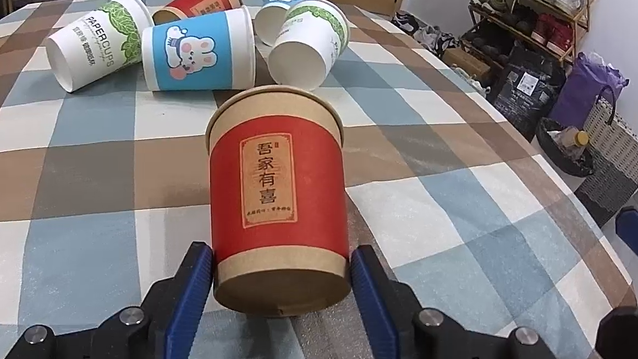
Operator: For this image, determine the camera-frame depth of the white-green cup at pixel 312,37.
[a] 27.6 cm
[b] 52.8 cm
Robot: [a] 27.6 cm
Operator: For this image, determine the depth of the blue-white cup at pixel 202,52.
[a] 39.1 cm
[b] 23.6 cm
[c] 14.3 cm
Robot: [b] 23.6 cm
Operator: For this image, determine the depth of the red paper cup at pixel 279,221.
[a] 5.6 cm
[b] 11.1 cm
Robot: [b] 11.1 cm
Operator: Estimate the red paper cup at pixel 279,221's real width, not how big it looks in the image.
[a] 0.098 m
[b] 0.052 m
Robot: [b] 0.052 m
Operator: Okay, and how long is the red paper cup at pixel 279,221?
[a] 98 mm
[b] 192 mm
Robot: [a] 98 mm
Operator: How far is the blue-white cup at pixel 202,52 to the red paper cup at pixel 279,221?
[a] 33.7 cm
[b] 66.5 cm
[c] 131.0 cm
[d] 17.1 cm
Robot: [d] 17.1 cm
